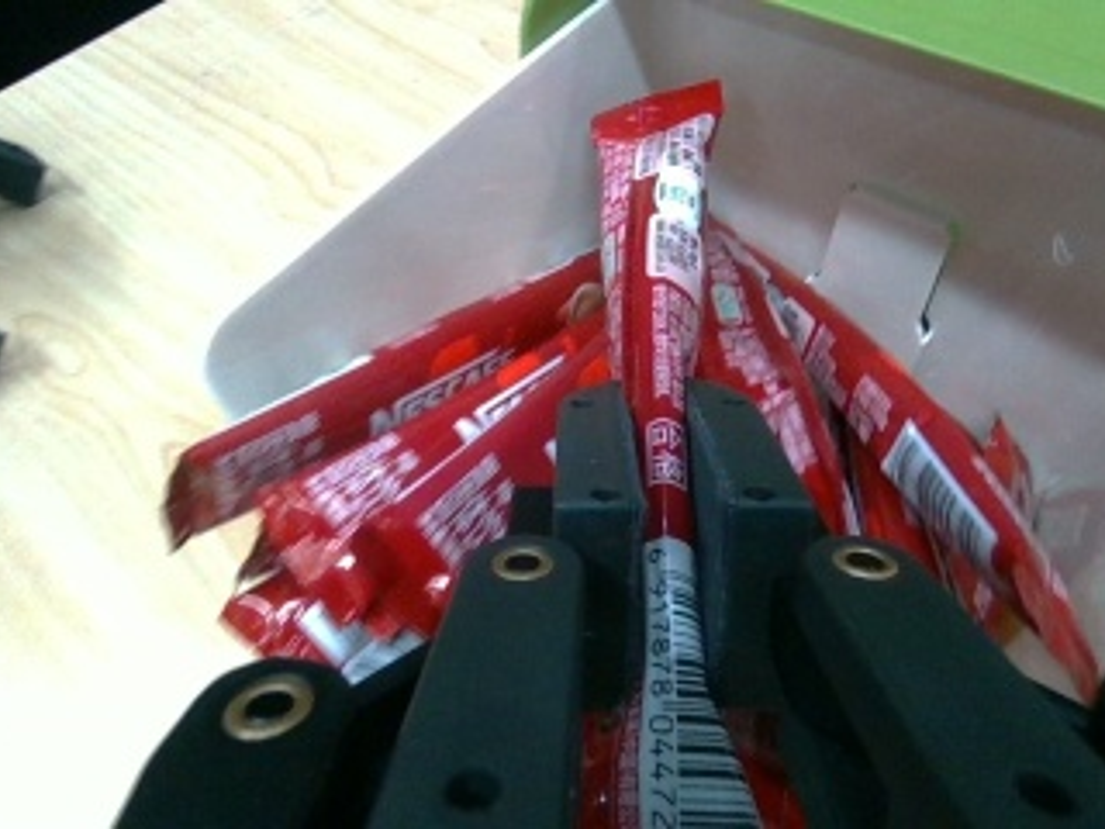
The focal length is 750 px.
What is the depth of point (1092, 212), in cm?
13.5
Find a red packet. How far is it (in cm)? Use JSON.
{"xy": [447, 354], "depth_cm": 15.3}
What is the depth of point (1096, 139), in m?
0.12
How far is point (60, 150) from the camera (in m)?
0.34
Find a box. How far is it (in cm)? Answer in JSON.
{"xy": [1096, 316], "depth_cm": 15.4}
